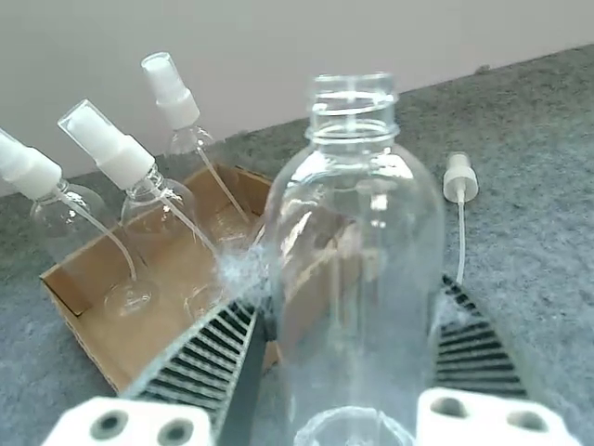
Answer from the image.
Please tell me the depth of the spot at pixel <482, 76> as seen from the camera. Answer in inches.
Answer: ~17.2 inches
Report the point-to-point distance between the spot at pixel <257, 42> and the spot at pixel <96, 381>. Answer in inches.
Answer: ~12.5 inches
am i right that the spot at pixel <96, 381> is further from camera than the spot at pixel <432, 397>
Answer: Yes
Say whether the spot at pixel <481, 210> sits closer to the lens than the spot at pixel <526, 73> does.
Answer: Yes
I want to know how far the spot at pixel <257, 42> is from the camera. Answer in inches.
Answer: ~15.8 inches
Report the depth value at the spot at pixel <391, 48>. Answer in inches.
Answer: ~16.6 inches
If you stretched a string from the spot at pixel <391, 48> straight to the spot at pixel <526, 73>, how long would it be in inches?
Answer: ~5.4 inches
